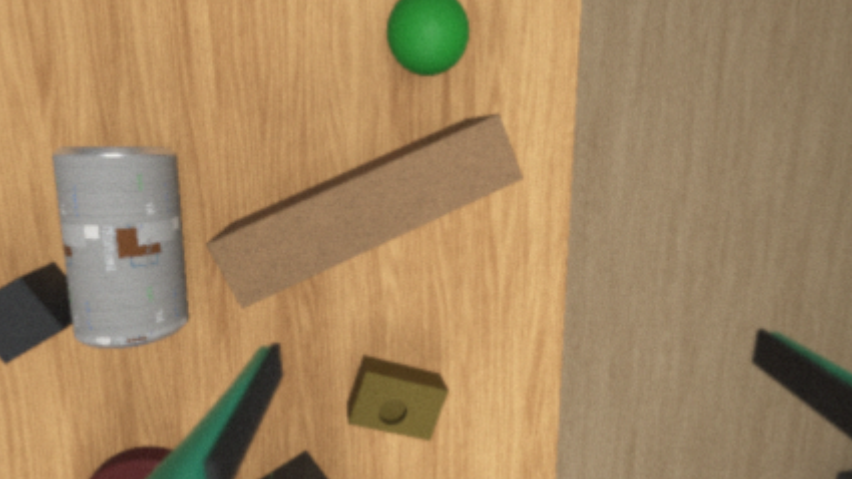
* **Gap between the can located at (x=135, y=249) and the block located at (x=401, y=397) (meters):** 0.131 metres
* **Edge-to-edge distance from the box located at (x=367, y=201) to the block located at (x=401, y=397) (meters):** 0.096 metres
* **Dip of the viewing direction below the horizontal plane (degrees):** 74°
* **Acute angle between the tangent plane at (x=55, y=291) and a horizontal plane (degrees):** 90°
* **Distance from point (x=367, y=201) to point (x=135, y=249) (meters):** 0.141 metres
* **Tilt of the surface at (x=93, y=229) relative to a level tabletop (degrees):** 8°
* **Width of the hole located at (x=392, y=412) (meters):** 0.022 metres
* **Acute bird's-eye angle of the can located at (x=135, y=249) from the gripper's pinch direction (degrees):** 88°
